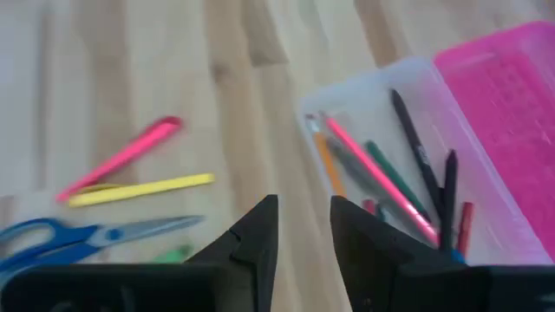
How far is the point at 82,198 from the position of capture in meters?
0.26

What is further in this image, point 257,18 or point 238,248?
point 257,18

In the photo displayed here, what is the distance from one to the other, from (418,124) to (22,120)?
40.8cm

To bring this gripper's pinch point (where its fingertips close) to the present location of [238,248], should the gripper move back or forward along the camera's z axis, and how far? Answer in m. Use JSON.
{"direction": "back", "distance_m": 0.044}

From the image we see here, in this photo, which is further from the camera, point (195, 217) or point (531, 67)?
point (531, 67)

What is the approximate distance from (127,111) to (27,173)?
114 millimetres

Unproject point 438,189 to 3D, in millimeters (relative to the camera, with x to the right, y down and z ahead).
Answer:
(143, 28, 251)

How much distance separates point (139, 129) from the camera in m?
0.29

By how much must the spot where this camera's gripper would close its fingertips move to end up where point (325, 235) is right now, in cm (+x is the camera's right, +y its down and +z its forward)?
(3.2, 5.1, 14.5)

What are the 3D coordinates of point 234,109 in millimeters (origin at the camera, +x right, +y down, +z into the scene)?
(-45, -50, 292)

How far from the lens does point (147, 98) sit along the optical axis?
0.30 meters

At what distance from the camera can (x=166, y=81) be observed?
0.998 feet

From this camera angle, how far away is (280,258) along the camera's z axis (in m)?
0.25

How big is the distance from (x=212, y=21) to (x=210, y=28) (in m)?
0.01

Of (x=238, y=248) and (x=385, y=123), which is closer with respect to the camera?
(x=238, y=248)

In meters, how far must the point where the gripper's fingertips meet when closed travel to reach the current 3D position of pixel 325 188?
0.16

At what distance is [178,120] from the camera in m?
0.29

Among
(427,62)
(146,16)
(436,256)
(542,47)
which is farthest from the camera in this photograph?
(146,16)

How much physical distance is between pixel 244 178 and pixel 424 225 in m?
0.16

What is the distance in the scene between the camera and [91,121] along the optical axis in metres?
0.29

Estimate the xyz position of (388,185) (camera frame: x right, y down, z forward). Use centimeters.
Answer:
(9.8, 2.4, 25.1)

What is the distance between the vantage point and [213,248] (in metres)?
0.07

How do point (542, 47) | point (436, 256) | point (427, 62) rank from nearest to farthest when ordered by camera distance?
point (436, 256)
point (427, 62)
point (542, 47)

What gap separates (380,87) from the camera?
0.931 ft

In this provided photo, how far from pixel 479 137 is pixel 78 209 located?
39.1 cm

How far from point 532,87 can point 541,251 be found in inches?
6.76

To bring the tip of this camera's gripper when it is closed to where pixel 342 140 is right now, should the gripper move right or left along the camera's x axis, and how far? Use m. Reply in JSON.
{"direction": "right", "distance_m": 0.051}
